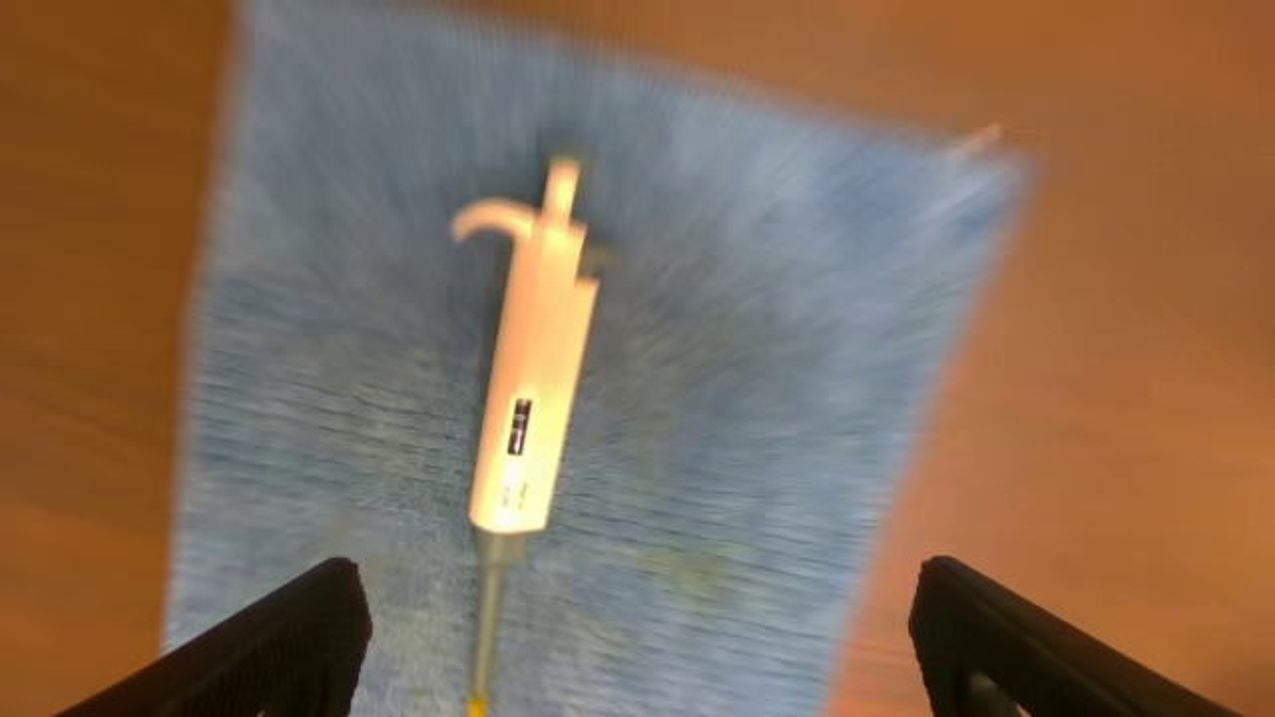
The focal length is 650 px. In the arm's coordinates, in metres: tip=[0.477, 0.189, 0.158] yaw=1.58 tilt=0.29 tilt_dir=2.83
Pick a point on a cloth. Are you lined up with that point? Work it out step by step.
Cloth: pixel (799, 399)
Spot straight below the gripper: (612, 375)
Gap right in the image ~ 0.076 m
Gap up in the image ~ -0.011 m
Image right, in the arm's axes = (cos(yaw), sin(yaw)) = (cos(1.58), sin(1.58)) = (-0.009, 1.000)
Image up, in the arm's axes = (-sin(yaw), cos(yaw)) = (-1.000, -0.009)
Move = gap right * image right + gap up * image up = 0.076 * (-0.009, 1.000) + (-0.011) * (-1.000, -0.009) = (0.010, 0.076) m
Target = tip + move = (0.477, 0.189) + (0.010, 0.076) = (0.487, 0.265) m
Length of the move = sqrt(0.010**2 + 0.076**2) = 0.077 m
Lined up (within 0.02 m)? 0.077 >= 0.02, so no
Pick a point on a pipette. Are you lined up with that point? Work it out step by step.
Pipette: pixel (532, 399)
Spot straight below the gripper: (612, 375)
Gap right in the image ~ -0.029 m
Gap up in the image ~ -0.005 m
Image right, in the arm's axes = (cos(yaw), sin(yaw)) = (cos(1.58), sin(1.58)) = (-0.009, 1.000)
Image up, in the arm's axes = (-sin(yaw), cos(yaw)) = (-1.000, -0.009)
Move = gap right * image right + gap up * image up = -0.029 * (-0.009, 1.000) + (-0.005) * (-1.000, -0.009) = (0.005, -0.029) m
Target = tip + move = (0.477, 0.189) + (0.005, -0.029) = (0.482, 0.160) m
Length of the move = sqrt(0.005**2 + (-0.029)**2) = 0.029 m
Lined up (within 0.02 m)? 0.029 >= 0.02, so no
